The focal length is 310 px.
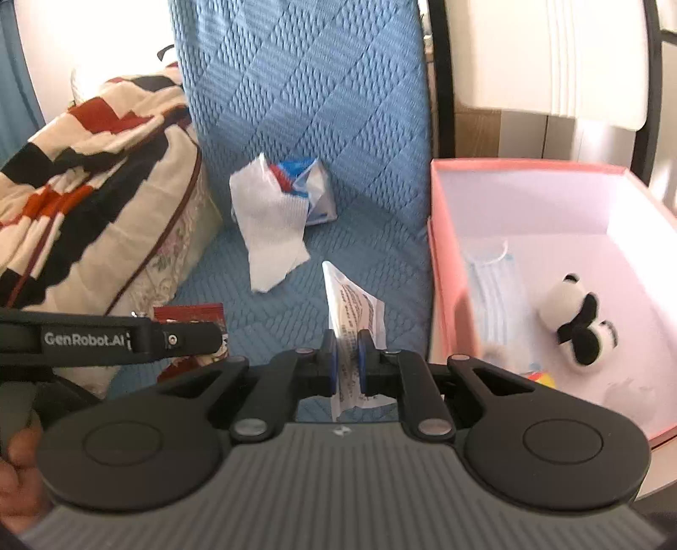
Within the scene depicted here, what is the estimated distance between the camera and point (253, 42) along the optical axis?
330 mm

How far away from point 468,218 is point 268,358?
30.2cm

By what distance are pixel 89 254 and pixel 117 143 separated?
232 millimetres

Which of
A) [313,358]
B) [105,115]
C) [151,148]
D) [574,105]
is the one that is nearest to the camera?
[313,358]

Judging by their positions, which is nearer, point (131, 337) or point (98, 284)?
point (131, 337)

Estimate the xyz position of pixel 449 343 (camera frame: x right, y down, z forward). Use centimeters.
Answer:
(9.1, 7.2, 25.2)

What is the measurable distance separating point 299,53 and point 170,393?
15.59 inches

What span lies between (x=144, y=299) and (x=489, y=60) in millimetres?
540

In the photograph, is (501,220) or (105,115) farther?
(105,115)

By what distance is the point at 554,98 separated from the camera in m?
0.280

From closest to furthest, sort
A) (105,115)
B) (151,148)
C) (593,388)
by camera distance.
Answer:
(593,388), (151,148), (105,115)

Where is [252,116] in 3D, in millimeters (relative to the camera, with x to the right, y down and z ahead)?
(-128, -205, 402)

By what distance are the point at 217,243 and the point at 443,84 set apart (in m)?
0.415

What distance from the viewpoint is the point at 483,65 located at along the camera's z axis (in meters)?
0.284

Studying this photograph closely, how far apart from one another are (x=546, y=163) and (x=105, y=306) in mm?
584

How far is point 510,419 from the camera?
0.053 metres

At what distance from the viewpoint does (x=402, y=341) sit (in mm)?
313

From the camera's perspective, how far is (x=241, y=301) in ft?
1.290

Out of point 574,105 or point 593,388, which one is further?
point 574,105

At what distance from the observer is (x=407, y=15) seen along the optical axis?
26.3 centimetres

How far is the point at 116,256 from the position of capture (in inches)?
12.94

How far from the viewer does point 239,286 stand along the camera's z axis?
1.359ft

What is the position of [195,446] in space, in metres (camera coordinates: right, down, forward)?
(-0.028, 0.035, 0.046)
